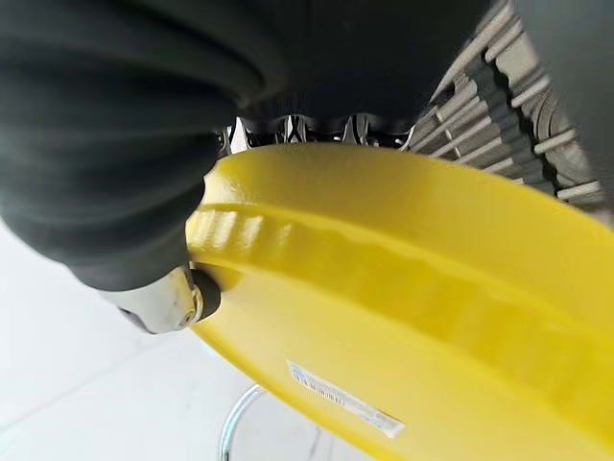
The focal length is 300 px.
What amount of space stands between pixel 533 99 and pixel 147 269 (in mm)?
179

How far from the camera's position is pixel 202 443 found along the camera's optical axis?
49.7 centimetres

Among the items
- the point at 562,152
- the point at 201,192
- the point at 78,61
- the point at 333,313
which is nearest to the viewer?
the point at 78,61

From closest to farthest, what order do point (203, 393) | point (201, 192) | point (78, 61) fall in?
point (78, 61) → point (201, 192) → point (203, 393)

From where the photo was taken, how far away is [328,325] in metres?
0.100

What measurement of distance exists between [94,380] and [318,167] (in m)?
0.572

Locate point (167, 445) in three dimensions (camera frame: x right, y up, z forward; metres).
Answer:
(-0.201, -0.322, 0.493)

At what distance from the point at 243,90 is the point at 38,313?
60.2 cm

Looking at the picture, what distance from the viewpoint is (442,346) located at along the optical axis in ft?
0.204

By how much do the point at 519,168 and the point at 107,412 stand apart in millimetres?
612

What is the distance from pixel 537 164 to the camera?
0.160 m

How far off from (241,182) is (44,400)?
0.604m

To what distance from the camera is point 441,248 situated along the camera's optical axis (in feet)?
0.206

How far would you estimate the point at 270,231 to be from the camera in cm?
8.0

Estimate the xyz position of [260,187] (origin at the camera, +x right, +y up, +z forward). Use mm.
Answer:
(-9, 17, 89)

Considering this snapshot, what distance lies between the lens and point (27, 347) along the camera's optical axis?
0.485 metres

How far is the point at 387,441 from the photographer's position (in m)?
0.185

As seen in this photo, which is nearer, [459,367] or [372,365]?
[459,367]

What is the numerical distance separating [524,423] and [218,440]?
52.5 cm

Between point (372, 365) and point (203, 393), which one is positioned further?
point (203, 393)

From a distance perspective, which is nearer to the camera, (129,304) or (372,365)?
(129,304)

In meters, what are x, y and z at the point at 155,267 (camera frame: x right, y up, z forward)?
(-0.029, -0.005, 0.066)

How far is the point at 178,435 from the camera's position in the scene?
1.623 feet
